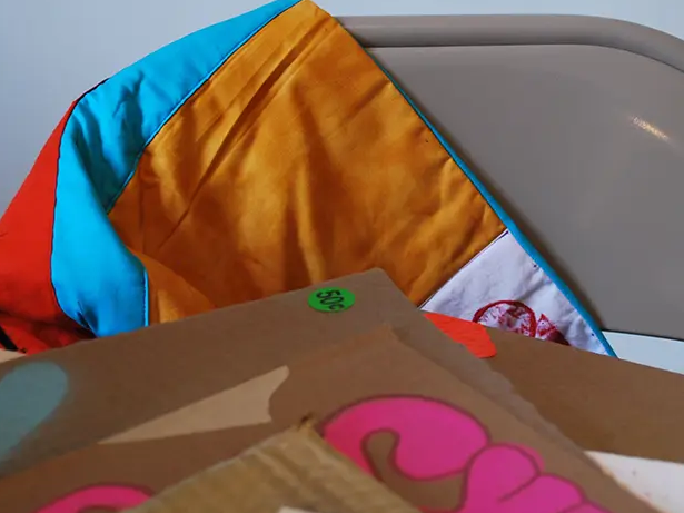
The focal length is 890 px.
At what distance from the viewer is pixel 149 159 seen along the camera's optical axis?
644 mm

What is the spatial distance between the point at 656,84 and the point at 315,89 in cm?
26

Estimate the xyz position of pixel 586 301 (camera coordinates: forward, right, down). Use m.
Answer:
(0.69, 0.19, 0.04)

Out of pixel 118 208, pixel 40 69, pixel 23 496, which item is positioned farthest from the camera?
pixel 40 69

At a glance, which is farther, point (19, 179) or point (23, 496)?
point (19, 179)

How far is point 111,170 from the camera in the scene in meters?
0.62

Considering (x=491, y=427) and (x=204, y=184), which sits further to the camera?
(x=204, y=184)

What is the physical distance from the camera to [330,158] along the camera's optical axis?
69cm

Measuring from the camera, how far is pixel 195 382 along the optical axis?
315 mm

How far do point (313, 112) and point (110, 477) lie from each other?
460 mm

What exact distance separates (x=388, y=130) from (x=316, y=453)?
0.45 m

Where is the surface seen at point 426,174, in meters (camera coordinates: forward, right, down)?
(0.69, 0.07, -0.06)

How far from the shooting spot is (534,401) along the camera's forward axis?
1.07ft

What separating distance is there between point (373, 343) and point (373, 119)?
388 millimetres

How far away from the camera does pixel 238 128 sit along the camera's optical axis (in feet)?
2.23

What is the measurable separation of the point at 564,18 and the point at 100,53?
2.46 ft

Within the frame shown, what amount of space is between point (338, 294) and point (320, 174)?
324 millimetres

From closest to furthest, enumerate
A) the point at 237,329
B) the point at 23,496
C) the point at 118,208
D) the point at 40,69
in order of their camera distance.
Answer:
the point at 23,496, the point at 237,329, the point at 118,208, the point at 40,69

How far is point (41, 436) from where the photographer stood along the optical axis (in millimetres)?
292

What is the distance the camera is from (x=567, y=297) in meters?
0.68

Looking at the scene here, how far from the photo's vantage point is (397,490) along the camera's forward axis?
257 millimetres

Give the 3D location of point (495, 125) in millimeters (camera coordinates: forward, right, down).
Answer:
(680, 120, -102)

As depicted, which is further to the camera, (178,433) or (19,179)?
(19,179)
